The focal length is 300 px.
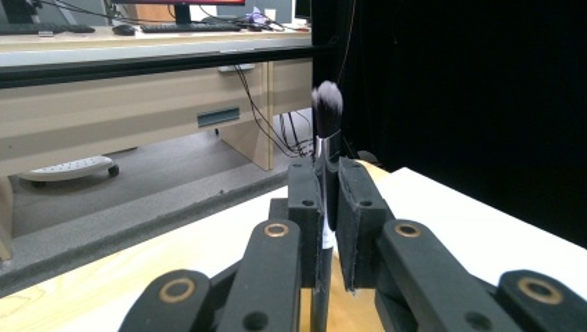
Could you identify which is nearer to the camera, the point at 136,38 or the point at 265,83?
the point at 136,38

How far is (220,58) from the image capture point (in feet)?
3.226

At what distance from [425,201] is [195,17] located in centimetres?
167.0

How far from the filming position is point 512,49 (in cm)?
93.7

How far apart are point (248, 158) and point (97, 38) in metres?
1.017

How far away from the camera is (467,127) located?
1.121 meters

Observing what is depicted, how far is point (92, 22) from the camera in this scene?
153.5 centimetres

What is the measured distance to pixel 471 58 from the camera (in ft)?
3.424

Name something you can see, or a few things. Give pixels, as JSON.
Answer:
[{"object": "makeup brush", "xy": [327, 148]}]

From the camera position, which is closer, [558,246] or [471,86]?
[558,246]

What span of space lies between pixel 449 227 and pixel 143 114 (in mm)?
1200

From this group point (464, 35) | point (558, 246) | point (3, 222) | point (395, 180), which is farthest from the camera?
point (3, 222)

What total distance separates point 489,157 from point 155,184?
1544mm

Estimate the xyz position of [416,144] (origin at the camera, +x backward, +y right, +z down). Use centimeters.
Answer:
(-132.5, 53.9, -9.5)

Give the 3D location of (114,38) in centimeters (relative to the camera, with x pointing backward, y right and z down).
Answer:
(-106.8, -64.4, -46.0)

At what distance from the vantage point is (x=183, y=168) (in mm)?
1767

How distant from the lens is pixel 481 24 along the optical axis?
988 millimetres

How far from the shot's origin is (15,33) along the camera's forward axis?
105.0cm
